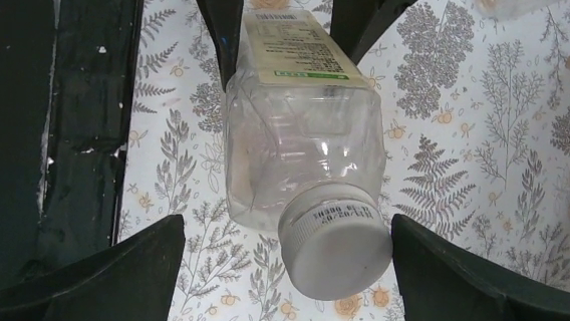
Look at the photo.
Which word should not go in the gap of 'in real life, the bottle at (x=305, y=148) is ___ than the white cap at (x=336, y=247)', bigger or smaller?
=> smaller
Scanning the photo from top to bottom, do you reach the white cap at (x=336, y=247) after the bottle at (x=305, y=148)?
=> yes
Someone mistakenly called the smaller of these two the bigger one. Which did they call bigger, the white cap at (x=336, y=247) or the bottle at (x=305, y=148)?
=> the white cap
Ranking the objects by how close they appear to the image's bottom edge, closest first, does the white cap at (x=336, y=247) rank above the bottle at (x=305, y=148)?
=> yes
